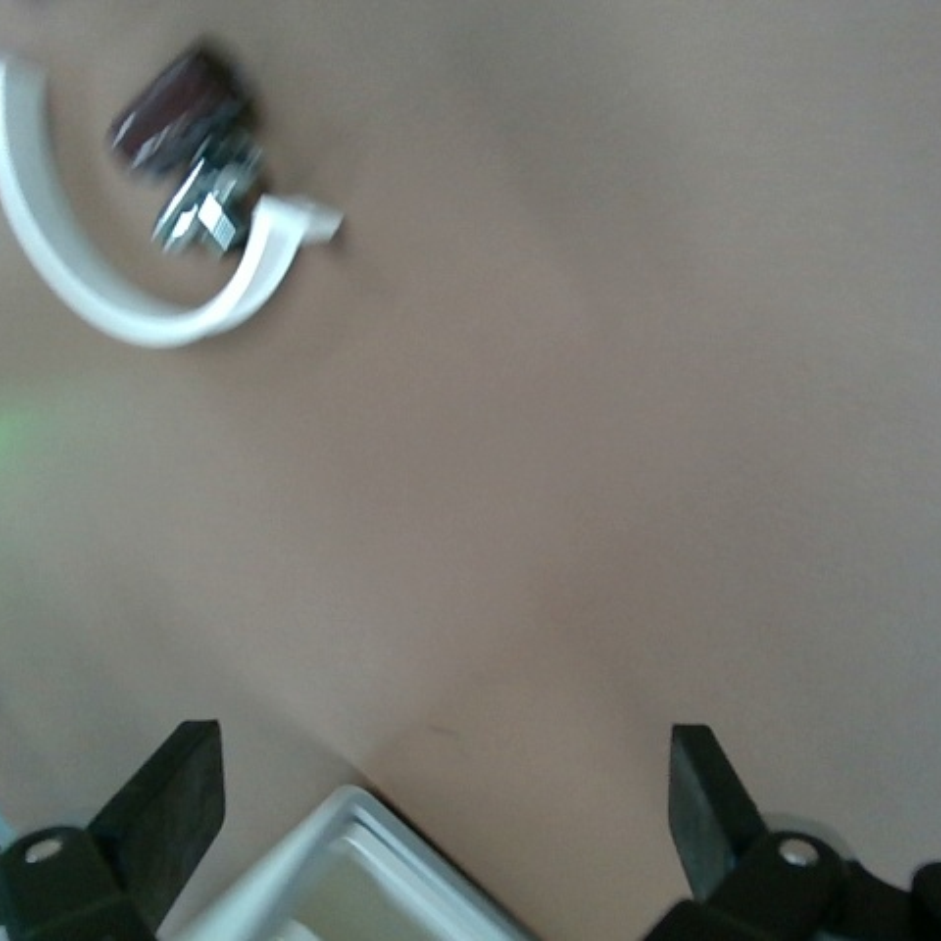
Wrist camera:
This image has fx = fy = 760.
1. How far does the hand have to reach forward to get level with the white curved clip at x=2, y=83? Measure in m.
0.20 m
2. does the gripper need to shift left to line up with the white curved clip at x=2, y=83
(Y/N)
Y
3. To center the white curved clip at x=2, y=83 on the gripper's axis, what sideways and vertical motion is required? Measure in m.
left: 0.21 m and up: 0.22 m
